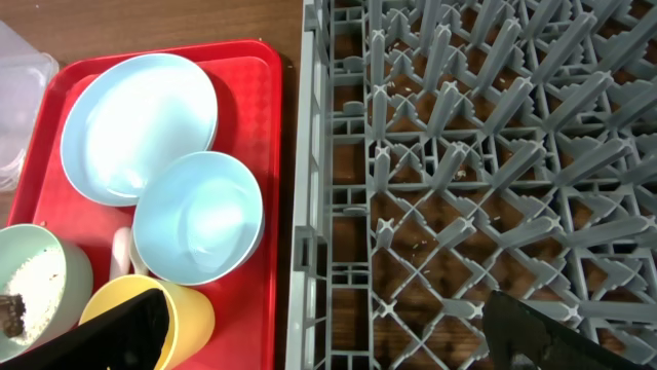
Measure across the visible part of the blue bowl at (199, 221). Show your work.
Real size ~ 11.6 cm
Edges: (144, 260), (254, 178)
Size in the image = sqrt((254 - 144)**2 + (260 - 178)**2) = 137 px
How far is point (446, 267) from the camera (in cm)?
29.1
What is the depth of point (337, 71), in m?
0.350
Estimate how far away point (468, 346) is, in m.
0.268
